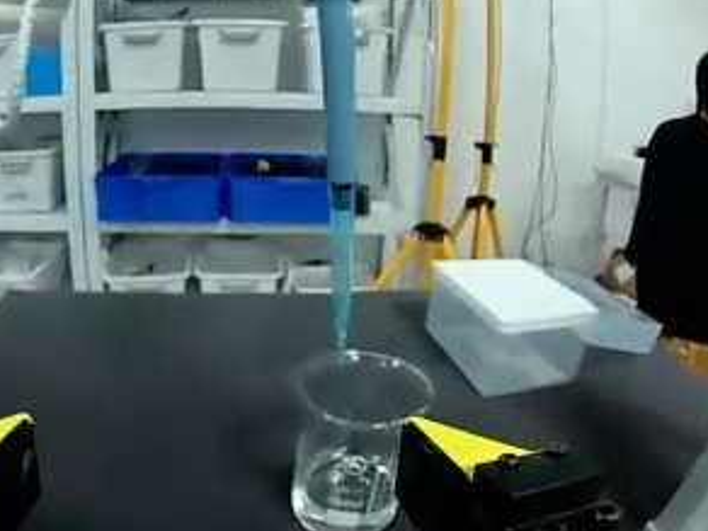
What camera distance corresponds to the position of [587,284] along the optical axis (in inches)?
20.78

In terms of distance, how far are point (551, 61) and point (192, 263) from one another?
192.3 cm

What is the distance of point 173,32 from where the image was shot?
1430mm

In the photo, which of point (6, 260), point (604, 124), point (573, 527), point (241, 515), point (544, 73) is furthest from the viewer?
point (604, 124)

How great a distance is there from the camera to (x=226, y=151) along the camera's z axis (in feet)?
6.848

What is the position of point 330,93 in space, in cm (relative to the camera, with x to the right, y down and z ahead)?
(-0.6, -5.6, 16.3)

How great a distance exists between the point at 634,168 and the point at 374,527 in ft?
7.248

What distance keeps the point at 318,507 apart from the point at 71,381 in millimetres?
223

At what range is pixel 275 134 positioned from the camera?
2.110 meters

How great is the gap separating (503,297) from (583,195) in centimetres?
245.0

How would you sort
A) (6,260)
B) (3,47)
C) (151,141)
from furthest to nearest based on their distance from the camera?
1. (151,141)
2. (6,260)
3. (3,47)

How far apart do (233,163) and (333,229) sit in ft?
5.966

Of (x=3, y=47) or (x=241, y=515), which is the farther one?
(x=3, y=47)

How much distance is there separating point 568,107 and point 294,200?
5.302 ft

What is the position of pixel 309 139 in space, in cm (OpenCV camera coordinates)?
(-18.2, -53.9, 214.9)

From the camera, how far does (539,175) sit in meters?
2.427

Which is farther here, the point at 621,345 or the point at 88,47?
the point at 88,47

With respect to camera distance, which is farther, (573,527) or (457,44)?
(457,44)

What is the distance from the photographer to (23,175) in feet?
4.855

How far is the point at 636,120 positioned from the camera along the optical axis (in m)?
2.500

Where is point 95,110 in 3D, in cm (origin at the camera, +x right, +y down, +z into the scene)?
(-81.2, -50.6, 144.0)

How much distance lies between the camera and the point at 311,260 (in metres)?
2.074

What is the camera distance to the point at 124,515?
0.753 feet
